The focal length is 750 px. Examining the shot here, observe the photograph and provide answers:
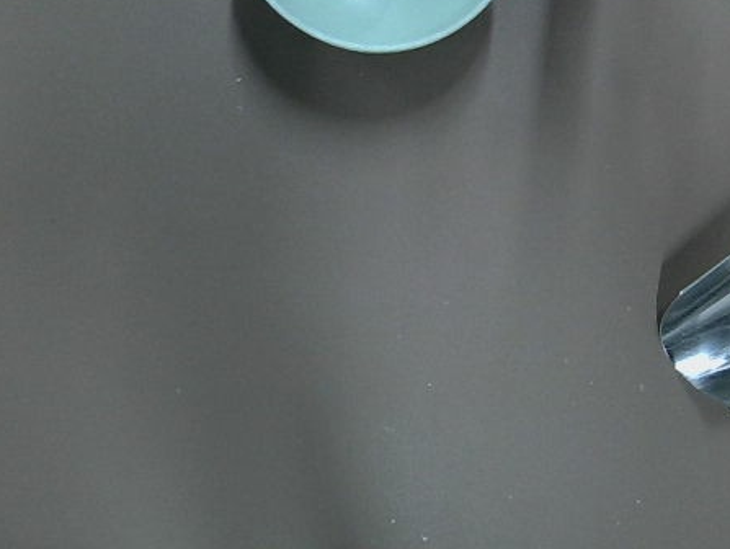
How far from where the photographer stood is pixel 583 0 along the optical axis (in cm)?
39.3

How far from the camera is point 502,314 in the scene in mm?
401

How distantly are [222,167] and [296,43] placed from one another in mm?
75

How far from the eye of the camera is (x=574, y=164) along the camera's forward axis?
1.302 ft

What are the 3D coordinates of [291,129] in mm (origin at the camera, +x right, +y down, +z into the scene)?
(-38, -76, 398)

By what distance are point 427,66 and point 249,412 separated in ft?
0.68

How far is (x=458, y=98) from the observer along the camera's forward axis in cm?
39.6

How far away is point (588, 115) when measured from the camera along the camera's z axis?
39.5 cm

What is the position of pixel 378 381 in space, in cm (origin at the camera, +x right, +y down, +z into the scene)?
(0.7, 5.7, 40.3)

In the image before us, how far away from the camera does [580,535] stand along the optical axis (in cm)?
40.6

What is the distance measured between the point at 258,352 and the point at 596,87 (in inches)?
8.98

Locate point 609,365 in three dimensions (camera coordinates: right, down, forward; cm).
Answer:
(13.2, 4.9, 40.2)

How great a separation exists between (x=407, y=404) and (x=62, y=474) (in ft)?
0.60

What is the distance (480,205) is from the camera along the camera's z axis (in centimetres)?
39.8

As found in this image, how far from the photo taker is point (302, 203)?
0.40 m

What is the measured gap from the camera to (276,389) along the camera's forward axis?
404mm

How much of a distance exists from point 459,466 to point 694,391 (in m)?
0.13

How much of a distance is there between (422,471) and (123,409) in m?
0.16
